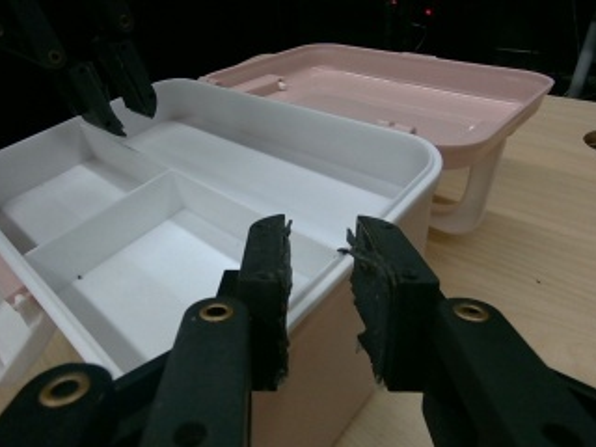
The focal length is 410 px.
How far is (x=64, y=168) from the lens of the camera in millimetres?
254

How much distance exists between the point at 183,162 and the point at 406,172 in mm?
135

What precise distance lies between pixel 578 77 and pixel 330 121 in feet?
5.31

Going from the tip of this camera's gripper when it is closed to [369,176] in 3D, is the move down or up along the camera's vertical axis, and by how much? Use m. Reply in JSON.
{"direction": "up", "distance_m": 0.031}

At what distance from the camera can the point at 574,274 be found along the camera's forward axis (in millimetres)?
280

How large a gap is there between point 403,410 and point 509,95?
0.738ft

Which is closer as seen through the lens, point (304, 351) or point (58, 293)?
point (304, 351)

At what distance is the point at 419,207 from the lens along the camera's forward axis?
0.16m

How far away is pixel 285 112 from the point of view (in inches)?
9.14

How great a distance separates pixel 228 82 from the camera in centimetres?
32.8

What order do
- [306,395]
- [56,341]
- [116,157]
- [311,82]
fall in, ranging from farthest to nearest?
[311,82] > [56,341] > [116,157] > [306,395]

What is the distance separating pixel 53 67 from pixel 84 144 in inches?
3.50

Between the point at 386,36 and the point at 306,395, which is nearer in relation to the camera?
the point at 306,395

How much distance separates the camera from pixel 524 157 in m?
0.39

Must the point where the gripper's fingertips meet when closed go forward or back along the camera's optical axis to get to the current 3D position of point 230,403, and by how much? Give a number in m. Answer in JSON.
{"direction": "back", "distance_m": 0.063}

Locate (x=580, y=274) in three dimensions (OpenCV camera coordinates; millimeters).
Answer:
(192, 35, 280)

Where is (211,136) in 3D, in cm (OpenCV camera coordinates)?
(-5.8, -5.8, 26.9)

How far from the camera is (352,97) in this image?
331 mm

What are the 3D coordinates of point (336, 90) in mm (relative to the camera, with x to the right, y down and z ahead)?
(32, -114, 346)

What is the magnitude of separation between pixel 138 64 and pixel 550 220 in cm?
31.4

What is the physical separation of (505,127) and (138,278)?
210mm

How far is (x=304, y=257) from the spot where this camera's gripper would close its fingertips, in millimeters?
47

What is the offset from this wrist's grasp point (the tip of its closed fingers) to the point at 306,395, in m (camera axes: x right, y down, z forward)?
(-0.003, 0.055, 0.032)

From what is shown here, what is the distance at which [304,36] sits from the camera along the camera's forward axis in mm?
1638

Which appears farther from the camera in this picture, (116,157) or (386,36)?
(386,36)

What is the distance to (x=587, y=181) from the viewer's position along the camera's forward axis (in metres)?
0.35

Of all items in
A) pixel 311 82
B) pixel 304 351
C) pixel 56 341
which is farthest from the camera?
pixel 311 82
